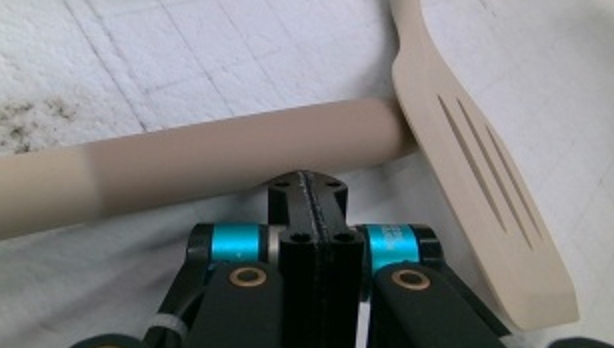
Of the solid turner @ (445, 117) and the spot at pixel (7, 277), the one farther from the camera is the solid turner @ (445, 117).
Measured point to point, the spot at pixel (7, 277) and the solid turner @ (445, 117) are 5.0 inches apart.
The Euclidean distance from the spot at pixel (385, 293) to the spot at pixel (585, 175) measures 8.1 inches.
